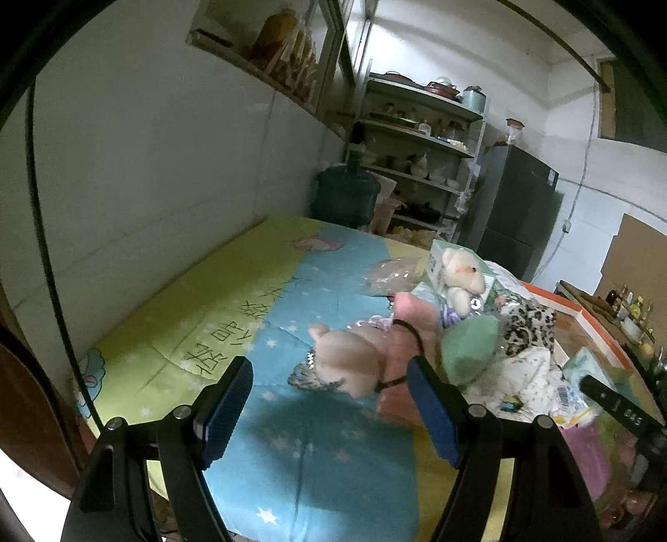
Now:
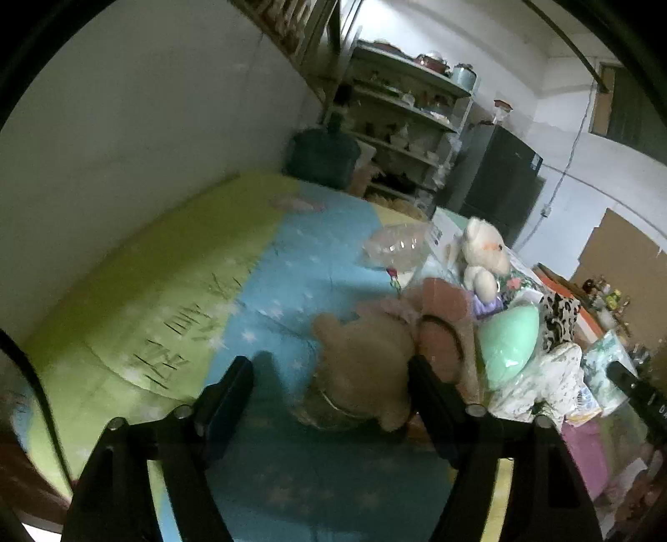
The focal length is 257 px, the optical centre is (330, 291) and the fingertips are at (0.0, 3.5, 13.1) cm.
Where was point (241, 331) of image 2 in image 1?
[266, 340]
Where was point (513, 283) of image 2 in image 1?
[500, 300]
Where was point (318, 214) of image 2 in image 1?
[334, 252]
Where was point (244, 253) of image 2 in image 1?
[270, 286]
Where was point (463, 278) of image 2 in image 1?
[447, 299]
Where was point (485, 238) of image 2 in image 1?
[457, 263]
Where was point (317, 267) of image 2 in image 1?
[327, 296]
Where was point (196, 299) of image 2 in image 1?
[234, 319]
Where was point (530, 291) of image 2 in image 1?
[511, 305]
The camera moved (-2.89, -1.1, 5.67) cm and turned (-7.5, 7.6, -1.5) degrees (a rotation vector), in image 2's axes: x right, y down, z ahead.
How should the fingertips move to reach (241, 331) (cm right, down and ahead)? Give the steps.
Same point in image 1: (266, 340)
Lens distortion: small
Corrected for the turn = (266, 340) rotated by (7.5, -7.6, 1.5) degrees = (229, 305)
Parallax in y = 305 - 331 = -26 px
Pixels from centre = 305 - 291 = 14 px
Depth = (focal length × move down - pixels from centre × move ahead) / parallax = (257 × (-1.1) - 14 × 5.67) / (-26) = (-282.7 - 79.38) / (-26) = -362.08 / (-26) = 13.9 cm
Right of the camera ≈ -5.1 cm
Down from the camera ≈ 2.3 cm
Offset = (right, down, depth) - fingertips = (-5.1, 2.3, 13.9) - (0.0, 3.5, 13.1) = (-5.1, -1.2, 0.8) cm
Between the fingers? no
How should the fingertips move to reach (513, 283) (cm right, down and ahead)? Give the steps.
Same point in image 1: (500, 300)
Lens distortion: too large to triangulate
Estimated depth ≈ 21.5 cm
Right of the camera ≈ 18.8 cm
Down from the camera ≈ -0.8 cm
Offset = (right, down, depth) - fingertips = (18.8, -0.8, 21.5) - (0.0, 3.5, 13.1) = (18.8, -4.3, 8.4) cm
Between the fingers? no
